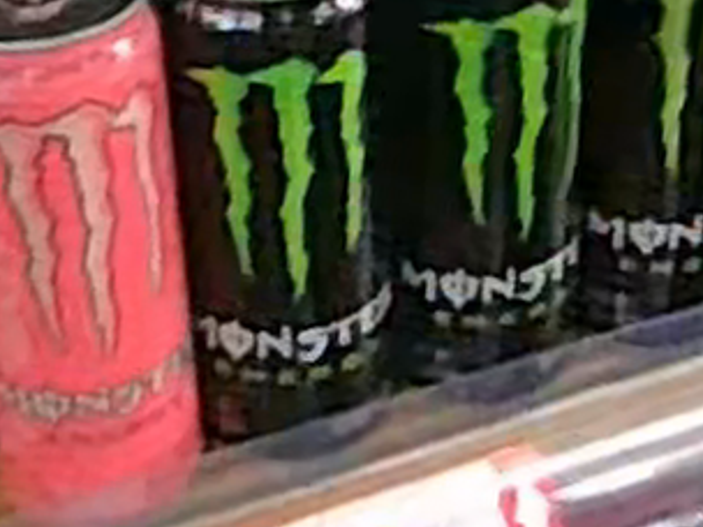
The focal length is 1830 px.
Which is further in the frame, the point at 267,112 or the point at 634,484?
the point at 634,484

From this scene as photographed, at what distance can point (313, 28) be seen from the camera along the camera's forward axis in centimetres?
43.0

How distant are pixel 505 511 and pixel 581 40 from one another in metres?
0.135

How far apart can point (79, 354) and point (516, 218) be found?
0.121 m

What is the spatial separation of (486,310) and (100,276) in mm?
116

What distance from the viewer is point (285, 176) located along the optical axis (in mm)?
446

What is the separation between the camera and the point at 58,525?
47.7 cm

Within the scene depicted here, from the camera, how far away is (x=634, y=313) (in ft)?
1.741

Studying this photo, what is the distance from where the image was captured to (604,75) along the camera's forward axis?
48.2 centimetres

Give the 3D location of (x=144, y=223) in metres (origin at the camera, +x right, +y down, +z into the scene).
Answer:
(-0.050, -0.010, 0.438)

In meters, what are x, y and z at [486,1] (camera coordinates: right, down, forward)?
(0.033, -0.065, 0.449)

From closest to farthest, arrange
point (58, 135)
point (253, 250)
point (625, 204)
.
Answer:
point (58, 135)
point (253, 250)
point (625, 204)

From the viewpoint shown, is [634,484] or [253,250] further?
[634,484]

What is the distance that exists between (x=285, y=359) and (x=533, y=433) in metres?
0.081

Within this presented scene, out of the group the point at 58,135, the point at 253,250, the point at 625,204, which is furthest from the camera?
the point at 625,204

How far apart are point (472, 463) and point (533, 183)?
0.083 meters

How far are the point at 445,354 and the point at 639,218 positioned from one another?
2.58 inches

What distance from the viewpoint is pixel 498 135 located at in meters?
0.469

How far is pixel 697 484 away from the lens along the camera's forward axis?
0.531m

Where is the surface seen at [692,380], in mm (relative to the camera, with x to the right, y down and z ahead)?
(96, 33, 521)

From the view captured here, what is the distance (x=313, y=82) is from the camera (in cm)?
43.4

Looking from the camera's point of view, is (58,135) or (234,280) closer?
(58,135)

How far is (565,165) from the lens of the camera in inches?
19.20
